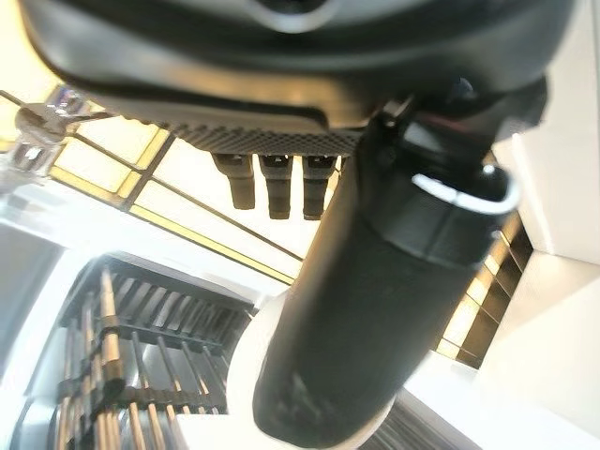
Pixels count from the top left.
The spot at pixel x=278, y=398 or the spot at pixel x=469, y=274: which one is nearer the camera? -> The spot at pixel x=469, y=274.
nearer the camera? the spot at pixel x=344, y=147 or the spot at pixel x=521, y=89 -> The spot at pixel x=521, y=89.
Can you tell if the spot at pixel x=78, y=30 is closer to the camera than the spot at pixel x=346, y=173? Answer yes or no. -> Yes.
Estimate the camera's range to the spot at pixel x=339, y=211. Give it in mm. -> Around 67 mm.
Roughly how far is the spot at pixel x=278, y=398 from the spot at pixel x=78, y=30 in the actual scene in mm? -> Around 97 mm.
